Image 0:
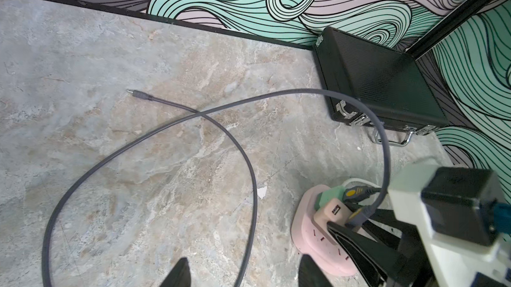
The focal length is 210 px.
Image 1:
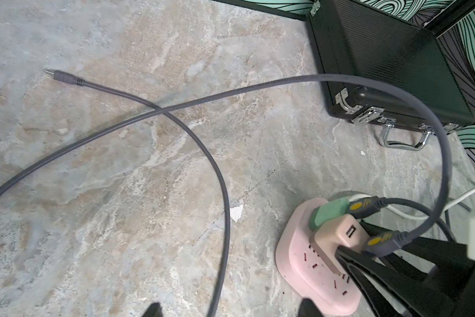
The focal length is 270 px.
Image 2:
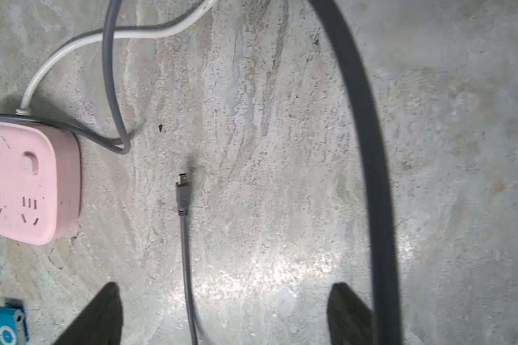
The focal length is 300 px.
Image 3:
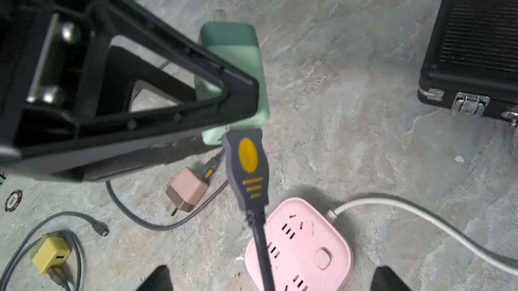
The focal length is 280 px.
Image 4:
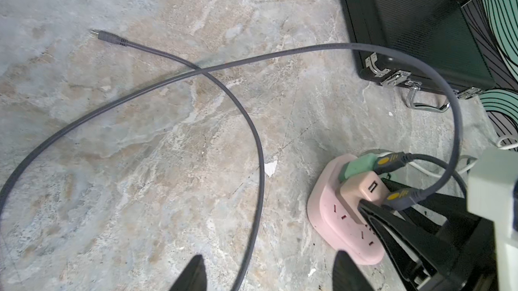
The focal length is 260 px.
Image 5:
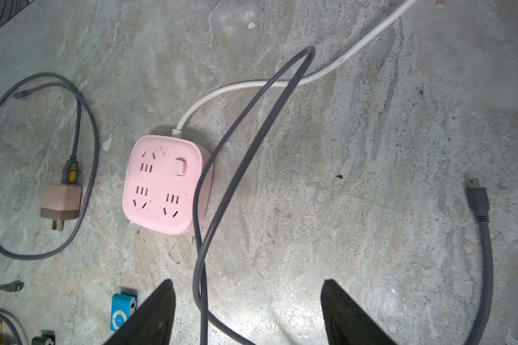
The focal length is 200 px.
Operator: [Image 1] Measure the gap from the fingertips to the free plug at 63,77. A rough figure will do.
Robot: About 11 in from the free plug at 63,77.
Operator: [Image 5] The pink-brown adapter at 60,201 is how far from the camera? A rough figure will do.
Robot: The depth is 11 in.
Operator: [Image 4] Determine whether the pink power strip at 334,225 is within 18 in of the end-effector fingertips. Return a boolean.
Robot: True
